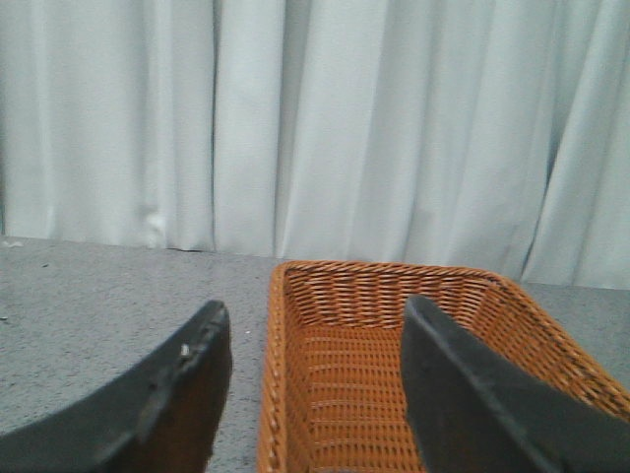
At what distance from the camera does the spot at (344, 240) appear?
Close to 26.0 inches.
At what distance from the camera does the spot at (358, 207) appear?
Close to 25.1 inches.
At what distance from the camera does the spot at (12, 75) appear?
Close to 23.6 inches.
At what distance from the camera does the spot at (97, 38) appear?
Close to 22.6 inches.
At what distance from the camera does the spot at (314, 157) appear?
Close to 24.3 inches.
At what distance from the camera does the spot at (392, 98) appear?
Close to 23.6 inches.
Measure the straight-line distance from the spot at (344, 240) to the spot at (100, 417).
I'd say 23.5 inches.
